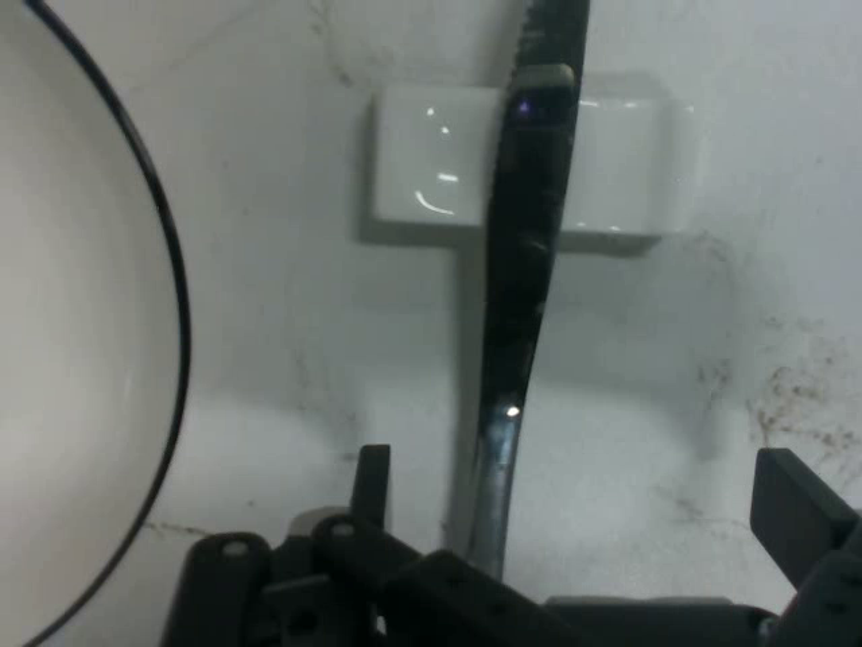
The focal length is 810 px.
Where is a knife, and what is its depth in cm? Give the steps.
Position in the image: (540, 111)
Endpoints: (486, 280), (547, 289)
Size in pixels = √((547 - 486)² + (289 - 280)²) = 62 px
Real size ≈ 1.5 cm
Distance from the camera = focal length · real size / size in pixels = 810 · 1.5 / 62 = 19.6 cm
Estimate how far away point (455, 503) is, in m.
0.220
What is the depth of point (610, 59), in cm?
20.2
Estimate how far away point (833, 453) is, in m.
0.220
